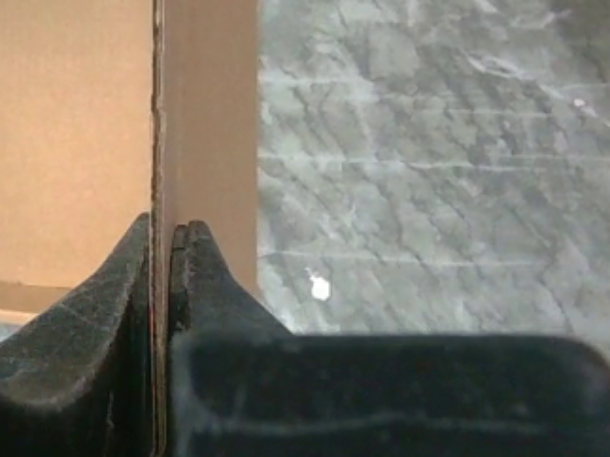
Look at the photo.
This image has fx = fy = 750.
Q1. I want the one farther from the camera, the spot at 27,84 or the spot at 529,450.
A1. The spot at 27,84 lies farther out.

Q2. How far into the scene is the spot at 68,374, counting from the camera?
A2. The spot at 68,374 sits about 7.5 cm away.

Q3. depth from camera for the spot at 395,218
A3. The camera is 27.4 cm from the spot at 395,218.

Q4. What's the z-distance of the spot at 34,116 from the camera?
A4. About 27.6 cm from the camera.

